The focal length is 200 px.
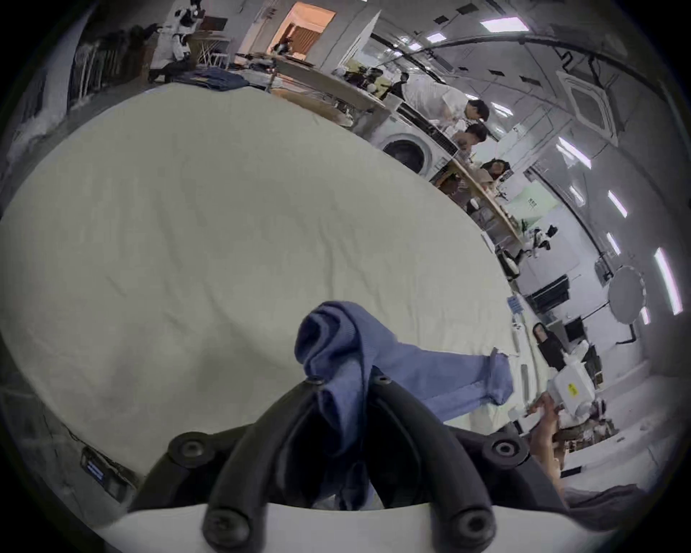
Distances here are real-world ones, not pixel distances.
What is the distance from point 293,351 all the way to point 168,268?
0.570 ft

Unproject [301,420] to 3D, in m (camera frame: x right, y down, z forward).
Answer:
(-0.017, 0.055, 0.066)

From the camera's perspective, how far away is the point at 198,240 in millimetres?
211

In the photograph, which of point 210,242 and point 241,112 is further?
point 241,112

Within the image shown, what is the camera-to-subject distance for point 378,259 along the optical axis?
1.248 ft

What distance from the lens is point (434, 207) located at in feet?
2.574

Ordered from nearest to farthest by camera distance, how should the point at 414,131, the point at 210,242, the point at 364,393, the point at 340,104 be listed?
the point at 364,393
the point at 210,242
the point at 414,131
the point at 340,104

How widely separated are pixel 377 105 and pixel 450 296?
138.3 centimetres

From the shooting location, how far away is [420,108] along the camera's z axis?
1372 millimetres

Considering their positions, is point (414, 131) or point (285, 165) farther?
point (414, 131)

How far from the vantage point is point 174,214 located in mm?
201

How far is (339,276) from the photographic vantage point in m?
0.308

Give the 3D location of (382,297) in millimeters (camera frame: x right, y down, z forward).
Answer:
(61, 33, 336)

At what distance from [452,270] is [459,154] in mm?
2233

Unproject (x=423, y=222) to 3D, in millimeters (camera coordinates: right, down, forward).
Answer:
(249, -176, 613)

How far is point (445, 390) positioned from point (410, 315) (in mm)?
156

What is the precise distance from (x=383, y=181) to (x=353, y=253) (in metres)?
0.401

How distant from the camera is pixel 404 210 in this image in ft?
1.887

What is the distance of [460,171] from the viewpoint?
1372 millimetres

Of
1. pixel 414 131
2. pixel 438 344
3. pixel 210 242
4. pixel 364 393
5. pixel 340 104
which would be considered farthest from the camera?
pixel 340 104

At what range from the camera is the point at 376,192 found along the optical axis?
534 mm

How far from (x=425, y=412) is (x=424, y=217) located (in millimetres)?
672
